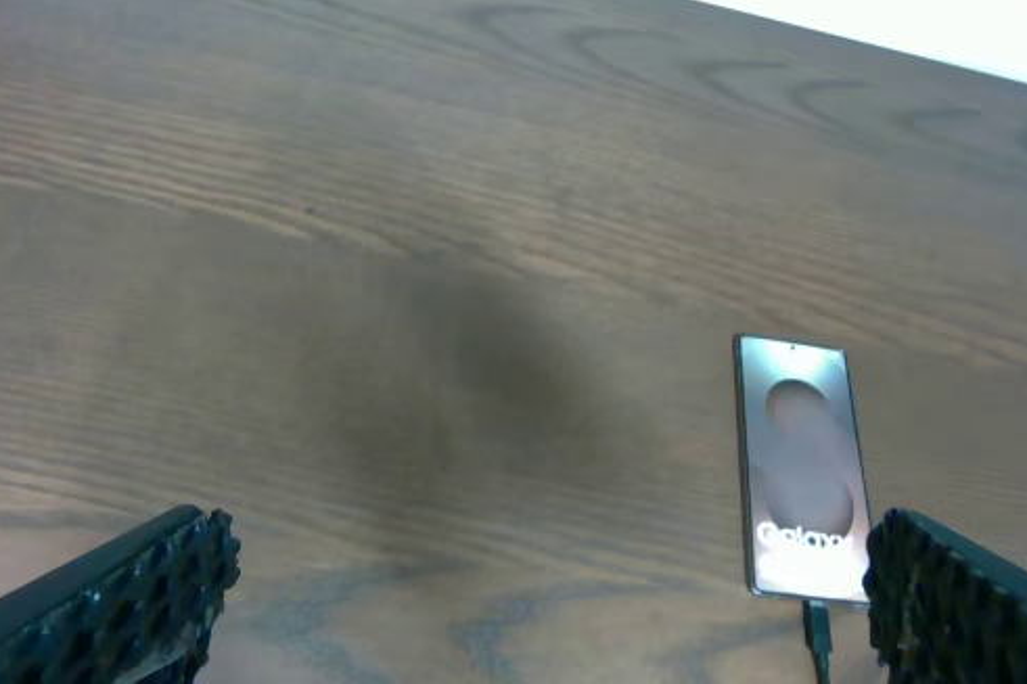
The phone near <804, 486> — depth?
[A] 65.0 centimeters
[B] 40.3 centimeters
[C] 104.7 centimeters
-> B
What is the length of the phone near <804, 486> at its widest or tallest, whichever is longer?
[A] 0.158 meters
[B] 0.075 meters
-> A
